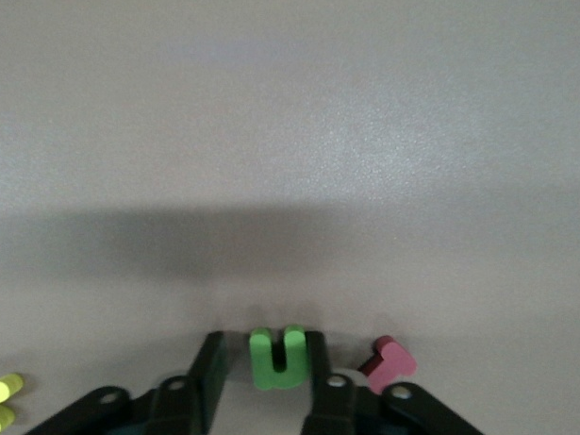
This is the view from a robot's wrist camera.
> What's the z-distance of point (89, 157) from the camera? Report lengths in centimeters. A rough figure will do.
Close to 15 cm.
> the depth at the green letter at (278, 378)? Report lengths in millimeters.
149 mm from the camera.
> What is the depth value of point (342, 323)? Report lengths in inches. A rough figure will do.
It's 6 in away.
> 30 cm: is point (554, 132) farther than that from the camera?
Nope
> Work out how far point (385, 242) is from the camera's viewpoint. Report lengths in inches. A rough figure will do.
The depth is 6 in.
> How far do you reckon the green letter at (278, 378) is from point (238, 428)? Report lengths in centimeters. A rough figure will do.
Best guess: 3 cm.
